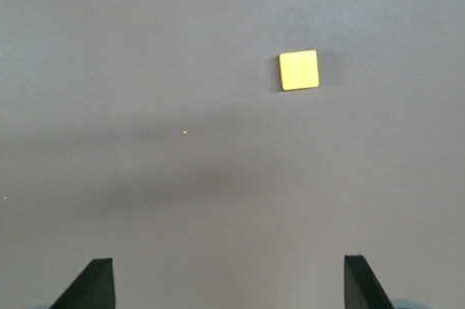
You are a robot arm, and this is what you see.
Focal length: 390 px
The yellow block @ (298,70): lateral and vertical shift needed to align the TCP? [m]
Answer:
0.073 metres to the right, then 0.086 metres up
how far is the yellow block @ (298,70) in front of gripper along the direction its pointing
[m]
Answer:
0.376 metres
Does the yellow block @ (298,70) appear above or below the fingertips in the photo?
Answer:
above
